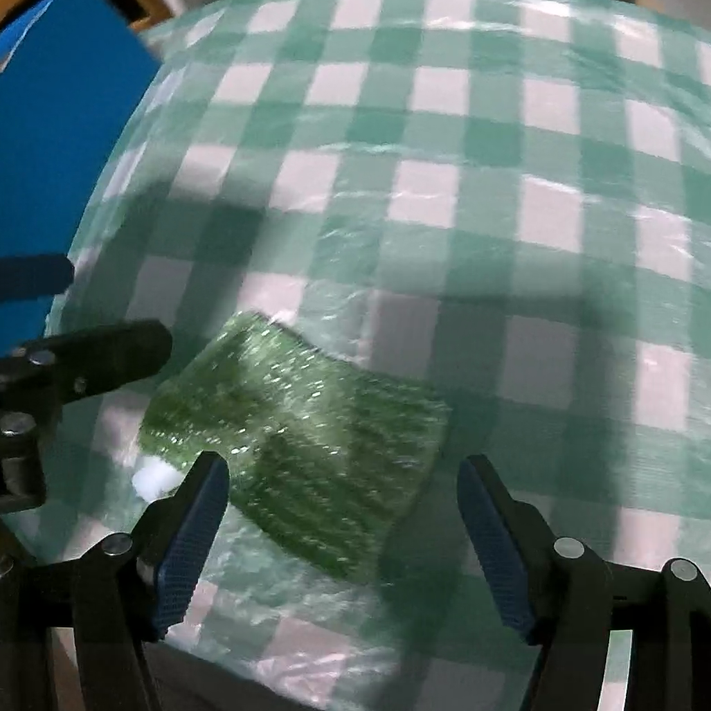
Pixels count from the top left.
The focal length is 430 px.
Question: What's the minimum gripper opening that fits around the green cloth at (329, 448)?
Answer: I'd put it at 2.9 in.

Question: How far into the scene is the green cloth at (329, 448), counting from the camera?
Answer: It's 6.6 in away.

